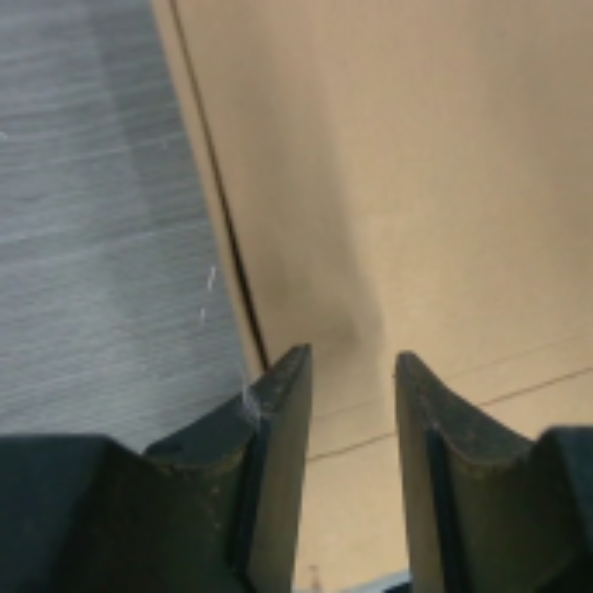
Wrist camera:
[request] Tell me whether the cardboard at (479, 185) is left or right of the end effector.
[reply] right
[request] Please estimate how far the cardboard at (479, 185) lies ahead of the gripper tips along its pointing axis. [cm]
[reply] about 6.9 centimetres
